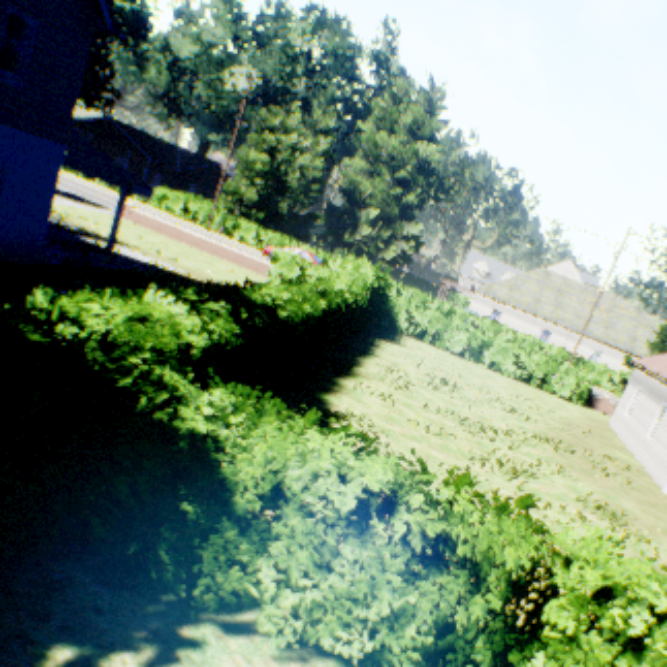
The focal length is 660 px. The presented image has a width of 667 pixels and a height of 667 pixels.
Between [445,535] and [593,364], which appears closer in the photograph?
[445,535]

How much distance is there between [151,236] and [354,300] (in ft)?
55.0

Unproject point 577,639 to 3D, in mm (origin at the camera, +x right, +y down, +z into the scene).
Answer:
(2342, 2942, 5753)

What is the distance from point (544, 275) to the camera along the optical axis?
64481 millimetres

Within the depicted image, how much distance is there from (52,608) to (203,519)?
5.15ft

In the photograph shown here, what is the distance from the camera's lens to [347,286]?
91.8 feet

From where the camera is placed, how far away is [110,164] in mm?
23048

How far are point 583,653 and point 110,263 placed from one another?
23.3 m

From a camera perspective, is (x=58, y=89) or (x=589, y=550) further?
(x=58, y=89)

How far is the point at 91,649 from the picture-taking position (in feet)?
19.4

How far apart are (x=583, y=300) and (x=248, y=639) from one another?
203 ft

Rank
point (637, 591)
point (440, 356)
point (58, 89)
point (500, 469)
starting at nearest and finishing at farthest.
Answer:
point (637, 591) → point (500, 469) → point (58, 89) → point (440, 356)

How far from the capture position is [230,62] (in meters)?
84.6

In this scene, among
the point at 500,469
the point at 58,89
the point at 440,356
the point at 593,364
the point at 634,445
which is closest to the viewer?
the point at 500,469

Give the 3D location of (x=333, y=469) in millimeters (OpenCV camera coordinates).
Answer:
(21, 1343, 6300)

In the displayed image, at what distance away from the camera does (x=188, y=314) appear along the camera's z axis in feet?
36.6

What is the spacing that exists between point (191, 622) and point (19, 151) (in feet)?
53.0

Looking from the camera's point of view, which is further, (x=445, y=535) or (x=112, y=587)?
(x=112, y=587)

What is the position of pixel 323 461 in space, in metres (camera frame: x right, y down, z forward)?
(-0.08, 1.25, 6.27)

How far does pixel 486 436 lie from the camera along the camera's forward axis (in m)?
19.7

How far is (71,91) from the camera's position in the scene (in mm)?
20497

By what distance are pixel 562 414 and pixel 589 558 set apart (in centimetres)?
2594

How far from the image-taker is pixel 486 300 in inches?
2436
